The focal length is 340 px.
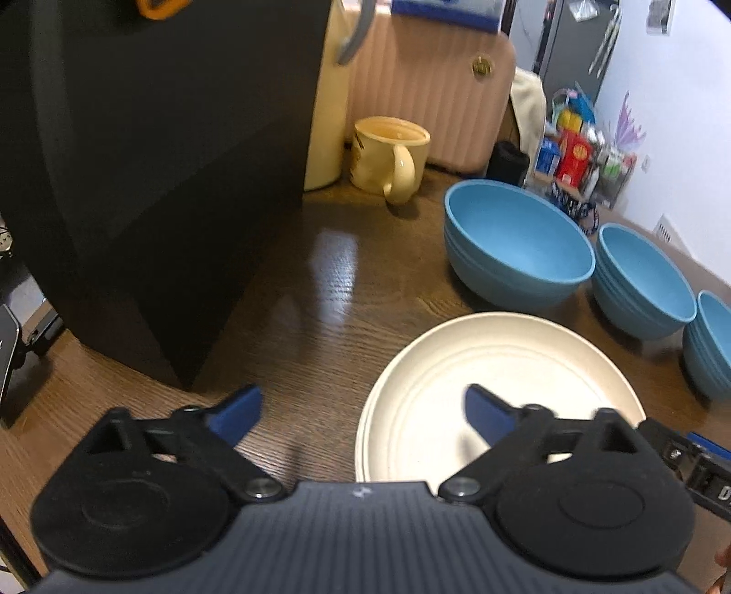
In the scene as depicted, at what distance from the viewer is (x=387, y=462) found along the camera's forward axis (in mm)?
187

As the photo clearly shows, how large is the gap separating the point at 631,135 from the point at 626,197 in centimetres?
46.6

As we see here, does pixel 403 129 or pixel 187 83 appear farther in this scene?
pixel 403 129

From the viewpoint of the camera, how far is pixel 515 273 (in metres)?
0.231

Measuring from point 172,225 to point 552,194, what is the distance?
53.2 cm

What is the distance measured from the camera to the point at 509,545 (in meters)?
0.043

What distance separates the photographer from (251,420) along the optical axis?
0.409 ft

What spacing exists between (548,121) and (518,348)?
277.5 cm

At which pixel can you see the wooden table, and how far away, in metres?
(301,292), 0.289 metres

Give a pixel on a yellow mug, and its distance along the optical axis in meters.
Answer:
(388, 156), 0.370 meters

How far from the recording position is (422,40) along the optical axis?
35.2 cm

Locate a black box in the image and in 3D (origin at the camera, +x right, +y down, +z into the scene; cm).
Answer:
(150, 182), at (-10.0, -5.7, 13.0)

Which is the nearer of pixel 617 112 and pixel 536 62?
pixel 617 112

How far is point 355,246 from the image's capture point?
0.340 meters

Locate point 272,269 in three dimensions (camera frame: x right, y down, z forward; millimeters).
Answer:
(-85, -31, 304)

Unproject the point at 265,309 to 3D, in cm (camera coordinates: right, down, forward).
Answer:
(-8.1, 0.4, 27.2)

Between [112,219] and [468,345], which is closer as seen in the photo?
[112,219]

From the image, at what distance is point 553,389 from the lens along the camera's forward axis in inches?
9.16

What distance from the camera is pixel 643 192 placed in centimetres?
133.9

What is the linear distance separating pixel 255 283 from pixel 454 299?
0.588 ft

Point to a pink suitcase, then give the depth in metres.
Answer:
(429, 92), 0.404 metres
